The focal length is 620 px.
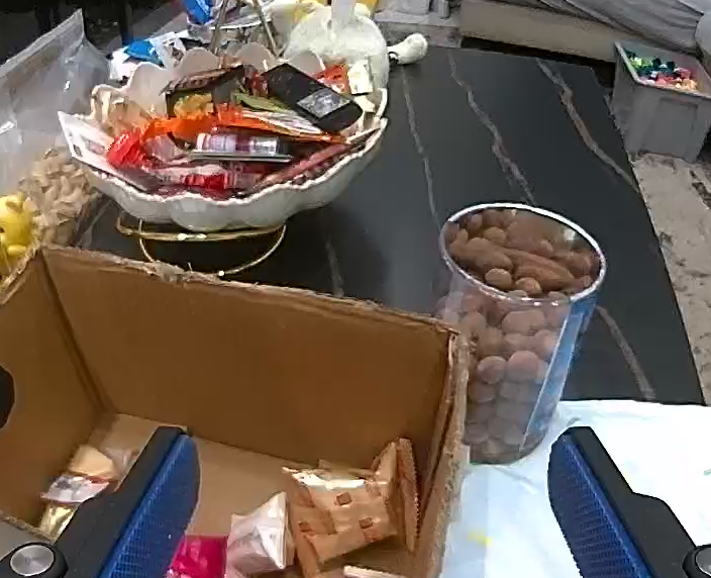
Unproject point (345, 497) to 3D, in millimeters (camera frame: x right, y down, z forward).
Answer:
(-5, 107, 309)

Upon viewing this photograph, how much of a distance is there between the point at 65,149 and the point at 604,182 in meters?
0.610

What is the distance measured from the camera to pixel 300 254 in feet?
1.811

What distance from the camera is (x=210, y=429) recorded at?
381mm

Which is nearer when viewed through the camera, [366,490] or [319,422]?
[366,490]

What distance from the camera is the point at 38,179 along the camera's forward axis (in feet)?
1.930

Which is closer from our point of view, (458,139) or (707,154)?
(458,139)

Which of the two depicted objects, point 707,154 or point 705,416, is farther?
point 707,154

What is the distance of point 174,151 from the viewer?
0.492m

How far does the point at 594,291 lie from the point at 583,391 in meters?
0.157

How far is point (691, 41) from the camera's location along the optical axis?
1501 mm

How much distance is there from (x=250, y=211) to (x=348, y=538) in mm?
242

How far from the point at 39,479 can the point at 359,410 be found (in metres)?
0.198

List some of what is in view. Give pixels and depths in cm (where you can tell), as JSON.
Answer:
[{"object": "orange packet", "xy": [354, 516], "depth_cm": 30.9}, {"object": "two-tier shell bowl stand", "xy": [213, 198]}, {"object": "open cardboard box", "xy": [264, 350], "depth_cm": 31.5}]

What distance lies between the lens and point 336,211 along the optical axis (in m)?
0.601

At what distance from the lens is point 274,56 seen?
62.2 cm

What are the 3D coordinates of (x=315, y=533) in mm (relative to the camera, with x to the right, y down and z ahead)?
(-22, 129, 312)

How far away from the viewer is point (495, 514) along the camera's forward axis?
36.2 cm
